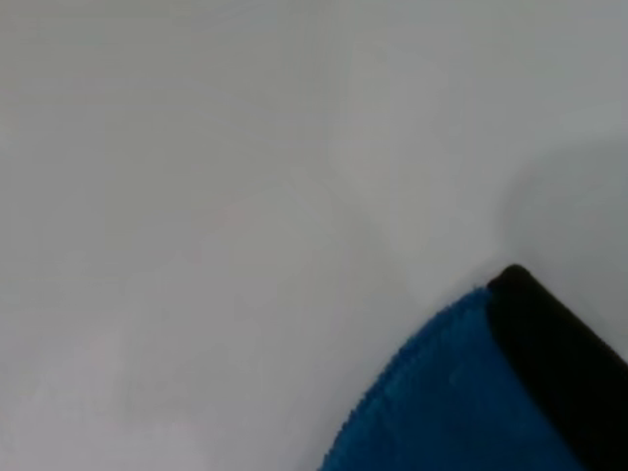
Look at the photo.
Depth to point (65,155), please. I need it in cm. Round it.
Depth: 24 centimeters.
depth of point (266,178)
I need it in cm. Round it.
Point (266,178) sits about 24 centimeters away.
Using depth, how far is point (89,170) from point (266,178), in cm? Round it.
~5 centimeters
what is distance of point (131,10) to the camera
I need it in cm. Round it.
25 centimeters.
